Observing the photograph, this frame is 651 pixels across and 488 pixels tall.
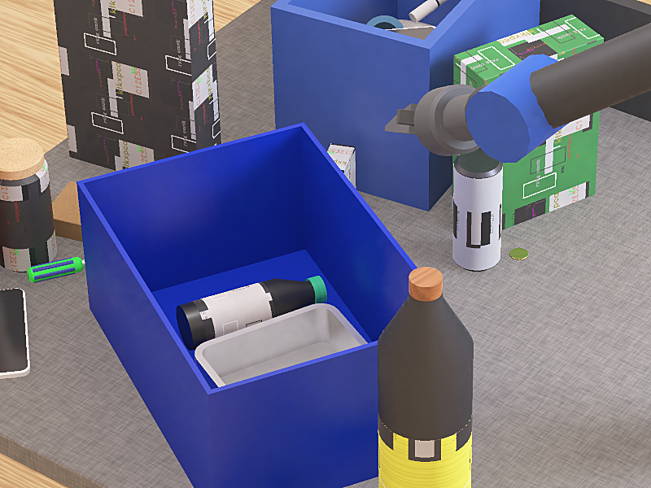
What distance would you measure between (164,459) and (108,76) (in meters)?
0.532

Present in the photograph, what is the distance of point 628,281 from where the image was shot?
261.5cm

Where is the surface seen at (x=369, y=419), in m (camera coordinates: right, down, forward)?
(0.043, 0.171, 2.320)

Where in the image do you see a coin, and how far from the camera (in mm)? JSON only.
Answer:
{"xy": [518, 254], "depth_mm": 2656}

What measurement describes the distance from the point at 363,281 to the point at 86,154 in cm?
46.6

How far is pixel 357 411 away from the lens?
2308 millimetres

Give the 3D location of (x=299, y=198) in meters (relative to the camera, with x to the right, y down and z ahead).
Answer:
(-0.029, -0.050, 2.626)

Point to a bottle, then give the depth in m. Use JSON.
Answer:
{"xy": [245, 307], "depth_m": 2.518}

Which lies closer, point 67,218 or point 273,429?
point 273,429

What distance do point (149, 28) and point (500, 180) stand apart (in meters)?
0.430

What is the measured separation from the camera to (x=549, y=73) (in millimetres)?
2168

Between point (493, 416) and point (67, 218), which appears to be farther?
point (67, 218)

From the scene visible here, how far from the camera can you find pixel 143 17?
2.648 meters

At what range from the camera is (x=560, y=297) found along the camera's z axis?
259.5cm

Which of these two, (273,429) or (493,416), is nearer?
(273,429)

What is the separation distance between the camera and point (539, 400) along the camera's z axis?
2458 millimetres

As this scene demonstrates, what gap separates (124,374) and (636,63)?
2.269 feet

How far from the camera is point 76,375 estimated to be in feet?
8.224

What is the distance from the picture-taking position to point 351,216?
98.10 inches
